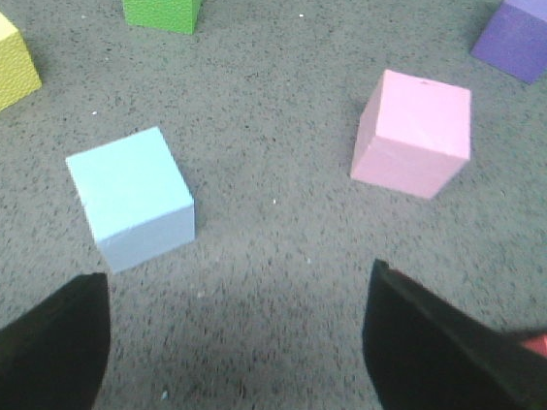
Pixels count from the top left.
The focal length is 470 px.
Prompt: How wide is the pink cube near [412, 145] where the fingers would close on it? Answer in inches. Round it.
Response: 3 inches

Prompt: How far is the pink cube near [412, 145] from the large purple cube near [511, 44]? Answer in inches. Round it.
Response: Roughly 7 inches in a straight line.

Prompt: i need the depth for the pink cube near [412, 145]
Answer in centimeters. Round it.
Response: I'd say 31 centimeters.

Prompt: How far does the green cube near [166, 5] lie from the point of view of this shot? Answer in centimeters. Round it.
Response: 40 centimeters.

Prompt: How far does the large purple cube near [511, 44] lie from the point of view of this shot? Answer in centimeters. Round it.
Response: Roughly 41 centimeters.

